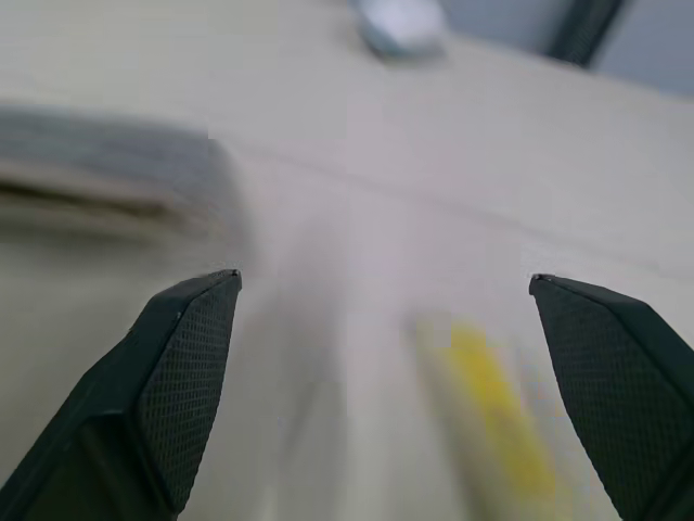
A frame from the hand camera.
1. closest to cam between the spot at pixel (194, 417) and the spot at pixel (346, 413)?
The spot at pixel (194, 417)
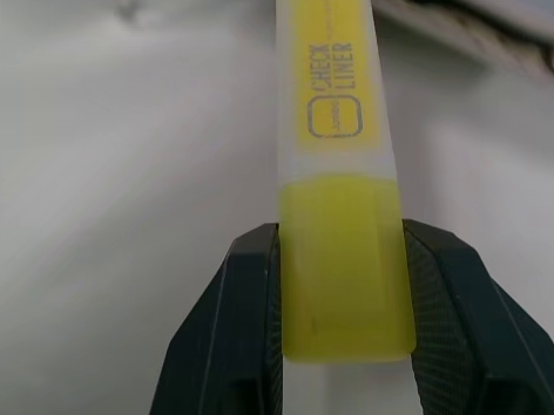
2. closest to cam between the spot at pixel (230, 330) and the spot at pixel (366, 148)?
The spot at pixel (230, 330)
